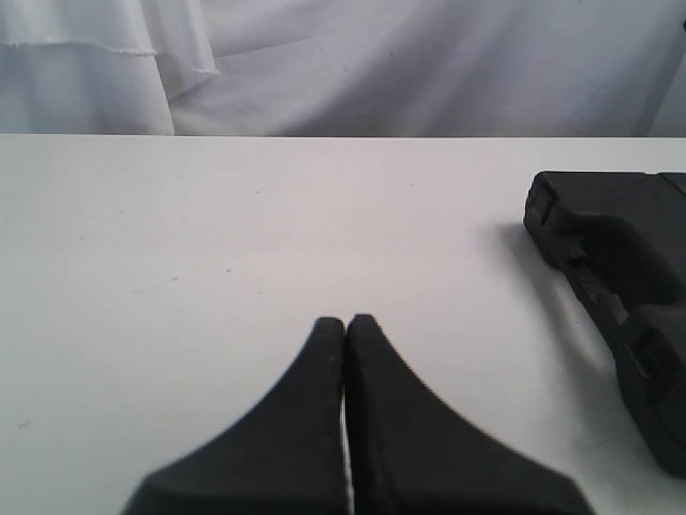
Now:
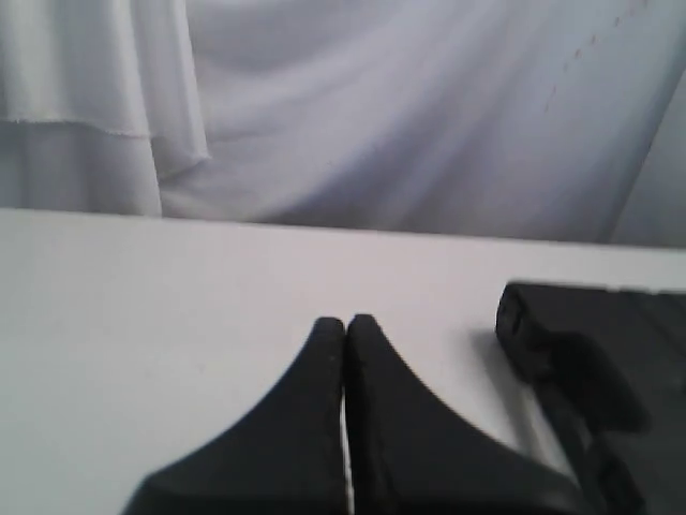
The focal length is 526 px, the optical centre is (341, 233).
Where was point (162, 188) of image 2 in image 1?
[172, 107]
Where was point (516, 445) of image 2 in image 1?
[546, 329]
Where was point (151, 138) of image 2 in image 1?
[156, 55]
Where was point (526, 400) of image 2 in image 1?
[557, 285]
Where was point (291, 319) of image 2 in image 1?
[310, 223]
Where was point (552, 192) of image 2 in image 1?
[583, 86]
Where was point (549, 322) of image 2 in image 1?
[581, 206]
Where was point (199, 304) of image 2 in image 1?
[217, 214]
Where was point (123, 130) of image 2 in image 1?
[126, 48]
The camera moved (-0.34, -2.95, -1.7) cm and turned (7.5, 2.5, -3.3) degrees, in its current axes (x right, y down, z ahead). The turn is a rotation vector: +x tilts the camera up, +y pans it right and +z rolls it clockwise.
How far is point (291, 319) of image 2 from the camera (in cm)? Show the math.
Same point in image 1: (310, 223)
Lens distortion: small
With the camera's turn undone = (310, 223) rotated by (-7.5, -2.5, 3.3) degrees = (285, 290)
Disparity in y = 290 - 319 = -29 px
Pixels from centre = 290 - 233 = 57 px
Depth = (focal length · move down - pixels from centre · move ahead) / disparity = (526 · (-2.95) - 57 · (-1.7)) / (-29) = (-1551.7 - (-96.9)) / (-29) = -1454.8 / (-29) = 50.2 cm
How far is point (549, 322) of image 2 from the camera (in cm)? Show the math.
Same point in image 1: (581, 206)
Lens distortion: small
With the camera's turn undone = (581, 206) rotated by (-7.5, -2.5, 3.3) degrees = (554, 288)
Disparity in y = 288 - 322 = -34 px
Pixels from centre = 288 - 233 = 55 px
Depth = (focal length · move down - pixels from centre · move ahead) / disparity = (526 · (-2.95) - 55 · (-1.7)) / (-34) = (-1551.7 - (-93.5)) / (-34) = -1458.2 / (-34) = 42.9 cm
